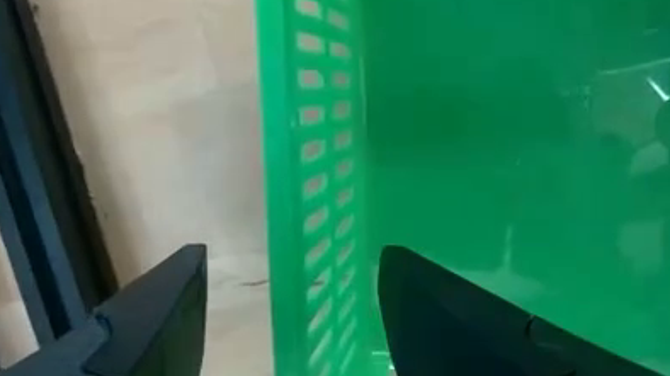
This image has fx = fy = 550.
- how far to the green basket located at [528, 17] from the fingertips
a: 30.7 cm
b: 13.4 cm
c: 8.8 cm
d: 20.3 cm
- c
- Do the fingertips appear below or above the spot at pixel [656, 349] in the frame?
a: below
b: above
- b
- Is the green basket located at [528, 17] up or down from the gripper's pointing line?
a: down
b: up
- b
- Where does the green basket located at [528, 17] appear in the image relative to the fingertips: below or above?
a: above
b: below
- a
